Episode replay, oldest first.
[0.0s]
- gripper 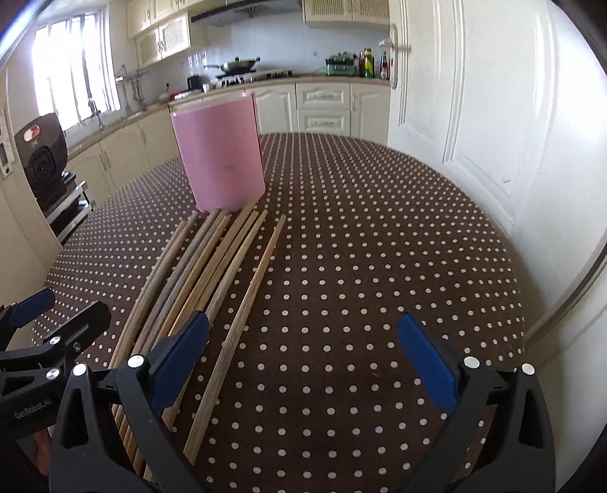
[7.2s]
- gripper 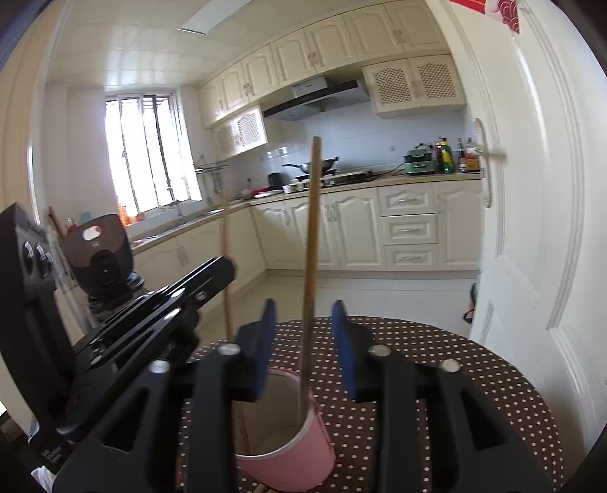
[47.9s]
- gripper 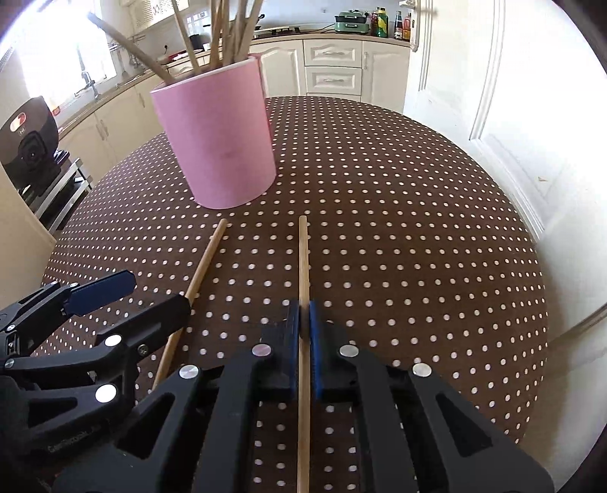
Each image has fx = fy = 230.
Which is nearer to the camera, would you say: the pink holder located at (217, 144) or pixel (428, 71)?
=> the pink holder located at (217, 144)
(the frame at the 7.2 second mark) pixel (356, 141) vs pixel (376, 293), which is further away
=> pixel (356, 141)
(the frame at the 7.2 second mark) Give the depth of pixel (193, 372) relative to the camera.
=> approximately 2.7 inches
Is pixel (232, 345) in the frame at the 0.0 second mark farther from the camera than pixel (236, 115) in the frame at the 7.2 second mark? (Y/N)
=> N
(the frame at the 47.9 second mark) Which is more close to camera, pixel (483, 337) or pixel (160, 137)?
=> pixel (483, 337)
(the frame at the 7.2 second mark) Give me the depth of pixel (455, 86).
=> approximately 40.5 inches
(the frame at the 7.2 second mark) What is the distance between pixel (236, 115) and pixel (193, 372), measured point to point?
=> approximately 89.5 inches
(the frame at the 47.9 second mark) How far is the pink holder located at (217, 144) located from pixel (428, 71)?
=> approximately 22.8 inches
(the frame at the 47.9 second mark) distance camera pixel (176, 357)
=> approximately 4.0 inches
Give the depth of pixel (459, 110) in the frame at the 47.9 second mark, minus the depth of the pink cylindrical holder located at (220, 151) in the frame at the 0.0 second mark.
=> 5.7 inches
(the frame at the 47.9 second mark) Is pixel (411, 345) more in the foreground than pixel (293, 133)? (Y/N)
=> Y
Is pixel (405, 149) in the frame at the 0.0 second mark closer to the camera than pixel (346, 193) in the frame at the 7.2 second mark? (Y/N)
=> Y
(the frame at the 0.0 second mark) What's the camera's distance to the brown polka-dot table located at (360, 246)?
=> approximately 6.9 inches
